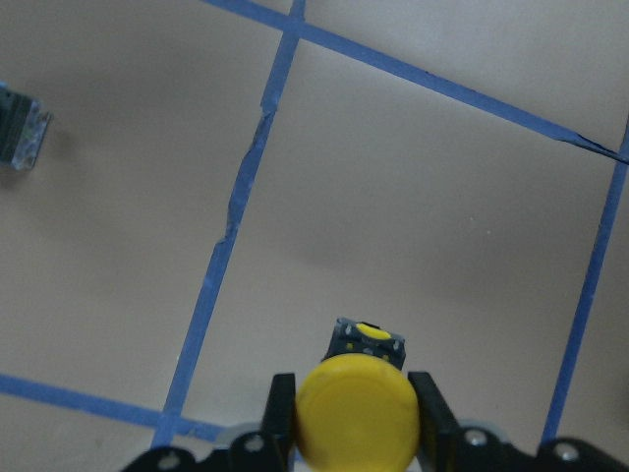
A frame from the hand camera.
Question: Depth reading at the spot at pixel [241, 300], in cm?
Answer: 26.6 cm or so.

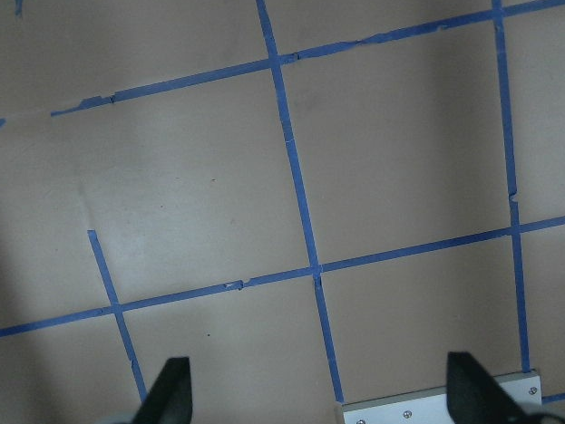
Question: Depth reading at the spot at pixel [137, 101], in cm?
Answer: 45.5 cm or so.

